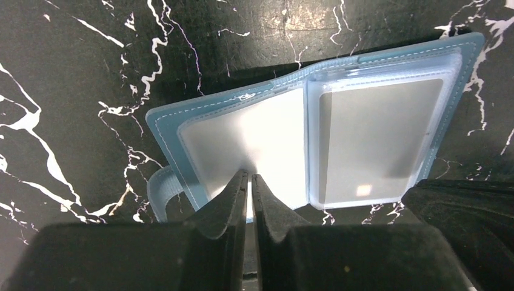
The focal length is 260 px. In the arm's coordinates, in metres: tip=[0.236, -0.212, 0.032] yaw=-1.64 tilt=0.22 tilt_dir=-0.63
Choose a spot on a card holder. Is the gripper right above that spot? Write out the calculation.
Card holder: at (334, 128)
Going straight down, the gripper lands at: (245, 162)
Gap right in the picture ≈ 0.043 m
Gap up in the picture ≈ 0.034 m
Picture right, in the arm's axes = (cos(yaw), sin(yaw)) = (cos(-1.64), sin(-1.64)) = (-0.069, -0.998)
Picture up, in the arm's axes = (-sin(yaw), cos(yaw)) = (0.998, -0.069)
Move = gap right × picture right + gap up × picture up = 0.043 × (-0.069, -0.998) + 0.034 × (0.998, -0.069) = (0.031, -0.045) m
Goal = tip + move = (0.236, -0.212) + (0.031, -0.045) = (0.267, -0.257) m
Distance to move = √(0.031² + (-0.045)²) = 0.055 m
Lined up (within 0.02 m)? 0.055 ≥ 0.02, so no
